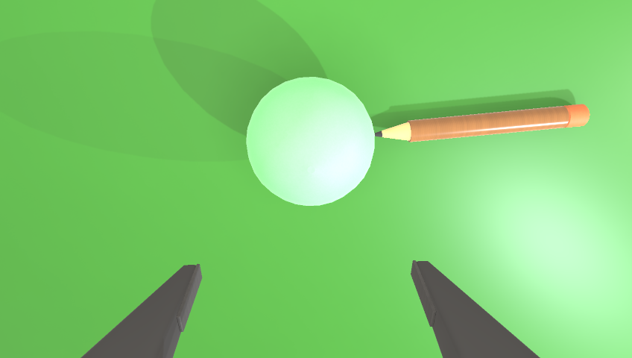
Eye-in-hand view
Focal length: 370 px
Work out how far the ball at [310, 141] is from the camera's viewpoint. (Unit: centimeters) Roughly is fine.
About 16 centimeters
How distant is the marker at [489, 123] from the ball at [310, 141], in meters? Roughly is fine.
About 0.12 meters
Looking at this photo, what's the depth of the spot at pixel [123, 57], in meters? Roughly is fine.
About 0.21 meters
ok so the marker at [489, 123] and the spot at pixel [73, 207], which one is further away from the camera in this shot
The spot at pixel [73, 207]
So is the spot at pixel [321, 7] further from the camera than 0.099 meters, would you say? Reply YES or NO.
YES
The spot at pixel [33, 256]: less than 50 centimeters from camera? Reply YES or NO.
YES
